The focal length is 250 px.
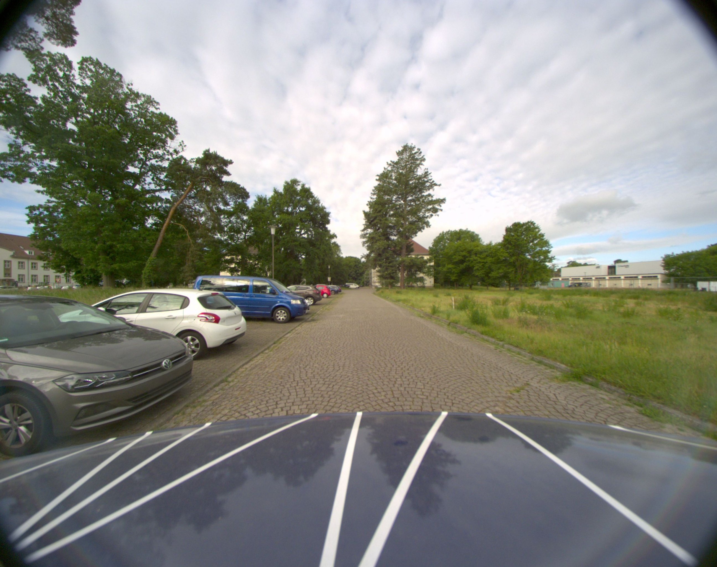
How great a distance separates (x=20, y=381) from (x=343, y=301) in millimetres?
22200

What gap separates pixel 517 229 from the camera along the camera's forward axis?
39.3 metres

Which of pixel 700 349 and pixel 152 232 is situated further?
pixel 152 232

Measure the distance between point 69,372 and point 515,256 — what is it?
47063 mm

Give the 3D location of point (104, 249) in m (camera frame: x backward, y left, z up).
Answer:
(-29.45, 29.85, 4.34)

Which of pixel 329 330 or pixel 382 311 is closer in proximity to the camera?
pixel 329 330

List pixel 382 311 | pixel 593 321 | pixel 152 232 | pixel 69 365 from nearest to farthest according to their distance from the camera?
1. pixel 69 365
2. pixel 593 321
3. pixel 382 311
4. pixel 152 232

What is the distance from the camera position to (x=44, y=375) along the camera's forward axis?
246cm

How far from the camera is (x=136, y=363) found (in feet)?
9.92

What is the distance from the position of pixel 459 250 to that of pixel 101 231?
2285 inches

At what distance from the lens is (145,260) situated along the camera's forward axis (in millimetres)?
32602

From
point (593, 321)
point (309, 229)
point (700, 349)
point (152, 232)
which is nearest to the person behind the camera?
point (700, 349)

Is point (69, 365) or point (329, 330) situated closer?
point (69, 365)

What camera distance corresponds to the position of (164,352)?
354 cm

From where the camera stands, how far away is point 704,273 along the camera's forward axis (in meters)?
77.6

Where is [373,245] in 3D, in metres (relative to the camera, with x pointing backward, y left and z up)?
(-51.72, -2.75, 8.30)

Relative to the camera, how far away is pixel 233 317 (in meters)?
6.09

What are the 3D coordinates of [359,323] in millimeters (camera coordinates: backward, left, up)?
(-11451, 24, -1691)

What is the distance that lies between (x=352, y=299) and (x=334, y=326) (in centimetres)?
1694

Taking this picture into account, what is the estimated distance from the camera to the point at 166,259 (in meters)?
33.5

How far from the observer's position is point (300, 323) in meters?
11.3

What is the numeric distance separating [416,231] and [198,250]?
34510 millimetres

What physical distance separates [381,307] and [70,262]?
200ft
